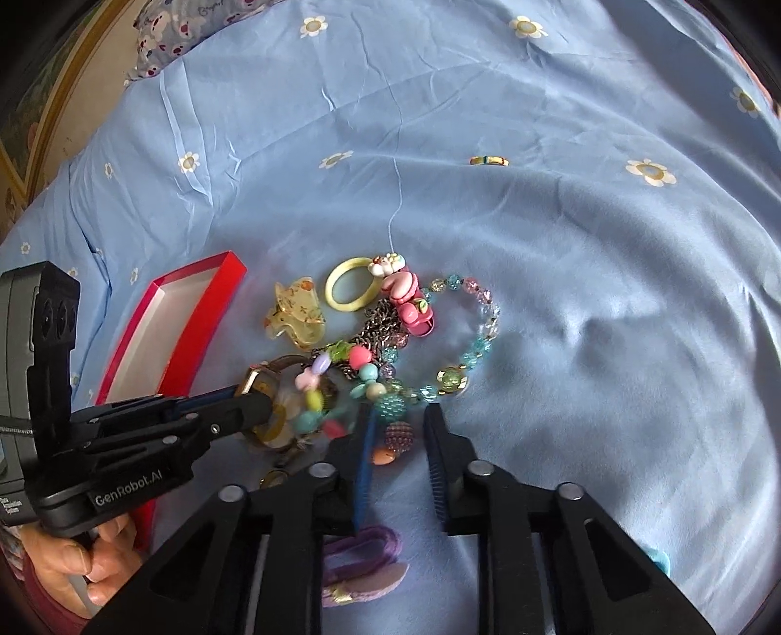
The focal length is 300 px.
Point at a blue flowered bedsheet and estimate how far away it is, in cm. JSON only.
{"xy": [622, 241], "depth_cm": 11.9}
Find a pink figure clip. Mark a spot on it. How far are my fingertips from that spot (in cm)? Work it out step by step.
Where the fingertips would meet: pixel (399, 417), depth: about 12.9 cm
Pink figure clip: pixel (400, 283), depth: about 15.1 cm
Ahead = object depth - fingertip depth = 15.1 - 12.9 = 2.2 cm
Right of the fingertips: about 0.1 cm
Down from the fingertips: about -6.3 cm
Total distance = sqrt(ahead^2 + right^2 + down^2) = sqrt(2.2^2 + 0.1^2 + (-6.3)^2) = 6.7 cm
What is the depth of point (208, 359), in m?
0.214
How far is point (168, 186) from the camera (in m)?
0.412
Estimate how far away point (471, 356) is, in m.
0.130
